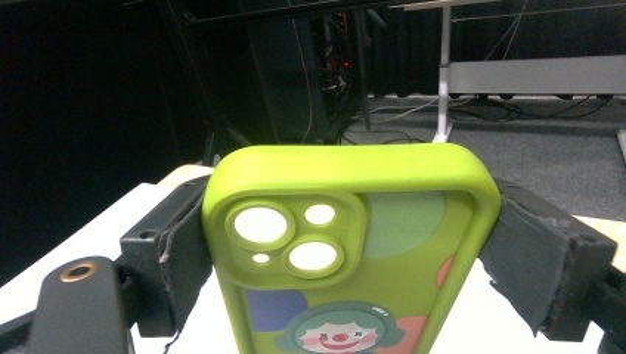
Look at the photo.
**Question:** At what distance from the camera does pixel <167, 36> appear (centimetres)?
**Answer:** about 135 cm

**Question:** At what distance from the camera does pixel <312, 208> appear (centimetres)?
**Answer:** about 7 cm

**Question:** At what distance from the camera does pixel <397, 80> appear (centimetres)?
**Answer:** about 211 cm

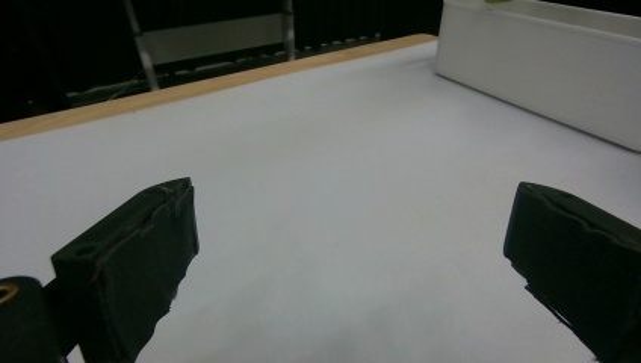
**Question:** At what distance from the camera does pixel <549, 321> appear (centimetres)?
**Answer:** about 18 cm

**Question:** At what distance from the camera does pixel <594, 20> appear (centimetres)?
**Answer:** about 37 cm

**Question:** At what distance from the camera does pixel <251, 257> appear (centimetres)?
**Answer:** about 21 cm

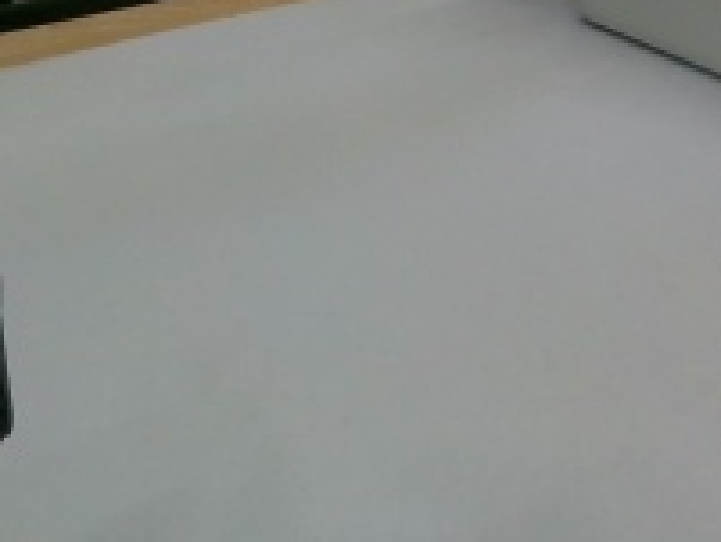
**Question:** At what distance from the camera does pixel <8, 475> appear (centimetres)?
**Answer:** about 20 cm

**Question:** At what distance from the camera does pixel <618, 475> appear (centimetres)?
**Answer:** about 22 cm

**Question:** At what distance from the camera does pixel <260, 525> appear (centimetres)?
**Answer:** about 20 cm

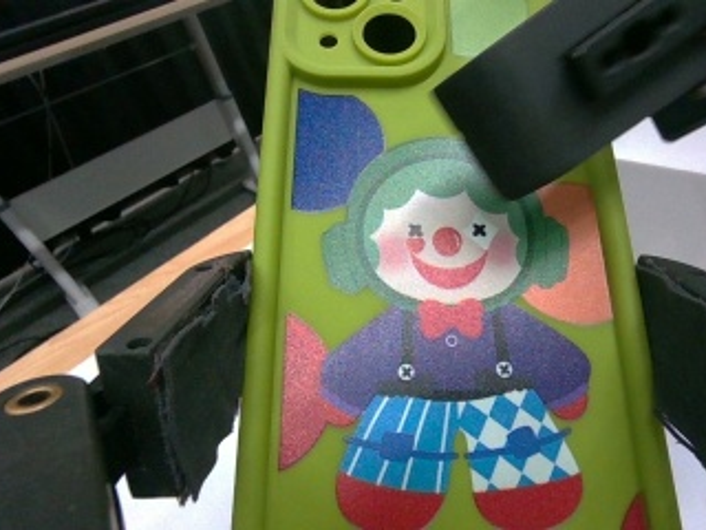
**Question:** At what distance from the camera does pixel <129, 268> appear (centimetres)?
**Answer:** about 180 cm

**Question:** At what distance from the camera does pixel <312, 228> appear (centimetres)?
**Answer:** about 9 cm

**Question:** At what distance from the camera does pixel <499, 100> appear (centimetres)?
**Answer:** about 7 cm

